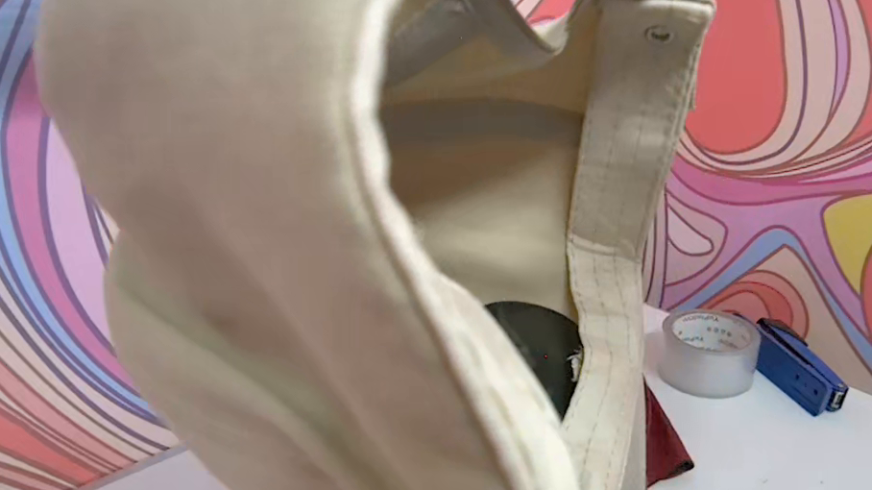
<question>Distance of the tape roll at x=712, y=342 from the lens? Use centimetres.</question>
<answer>65.8 cm.</answer>
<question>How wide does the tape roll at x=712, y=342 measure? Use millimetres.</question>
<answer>90 mm.</answer>
